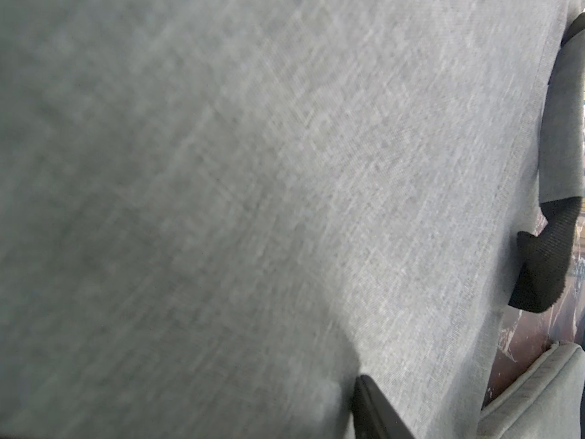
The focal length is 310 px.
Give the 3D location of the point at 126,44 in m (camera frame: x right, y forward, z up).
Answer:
(-0.027, 0.049, 0.027)

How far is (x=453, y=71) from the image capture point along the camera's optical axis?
109 millimetres

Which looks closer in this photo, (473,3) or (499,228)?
(473,3)

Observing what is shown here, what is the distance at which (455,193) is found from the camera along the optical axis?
0.405 ft

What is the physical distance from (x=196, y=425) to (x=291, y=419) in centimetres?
2.7

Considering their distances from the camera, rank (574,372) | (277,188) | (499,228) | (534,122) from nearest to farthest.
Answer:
1. (277,188)
2. (499,228)
3. (534,122)
4. (574,372)

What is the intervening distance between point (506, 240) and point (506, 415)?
0.157 metres

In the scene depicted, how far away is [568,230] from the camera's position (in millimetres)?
186

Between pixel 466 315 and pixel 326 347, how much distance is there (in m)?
0.091

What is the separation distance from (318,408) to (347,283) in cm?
3.3

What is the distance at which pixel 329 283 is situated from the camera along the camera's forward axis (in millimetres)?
85

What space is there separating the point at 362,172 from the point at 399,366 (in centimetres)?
6.9

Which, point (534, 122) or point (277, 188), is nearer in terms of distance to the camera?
point (277, 188)

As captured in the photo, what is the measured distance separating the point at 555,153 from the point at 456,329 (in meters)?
0.136

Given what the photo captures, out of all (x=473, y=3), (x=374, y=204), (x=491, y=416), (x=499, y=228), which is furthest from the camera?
(x=491, y=416)

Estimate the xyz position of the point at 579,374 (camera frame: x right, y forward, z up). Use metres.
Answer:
(0.344, 0.396, -0.175)

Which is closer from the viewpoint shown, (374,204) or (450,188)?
(374,204)

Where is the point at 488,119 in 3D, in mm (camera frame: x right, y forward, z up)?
(85, 138, 41)

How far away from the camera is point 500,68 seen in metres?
0.140

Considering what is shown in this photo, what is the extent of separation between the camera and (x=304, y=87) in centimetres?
6.6

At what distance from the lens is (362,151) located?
81 mm

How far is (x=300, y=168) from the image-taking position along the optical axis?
0.070 m

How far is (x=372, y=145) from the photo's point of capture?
8.3 centimetres
